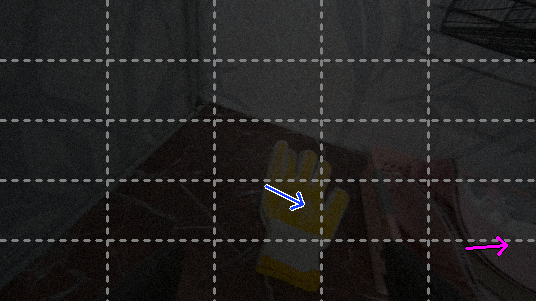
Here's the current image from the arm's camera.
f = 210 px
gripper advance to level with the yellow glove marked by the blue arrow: 18.7 centimeters
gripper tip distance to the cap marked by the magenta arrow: 34.4 centimeters
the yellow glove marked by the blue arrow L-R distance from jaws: 3.3 centimeters right
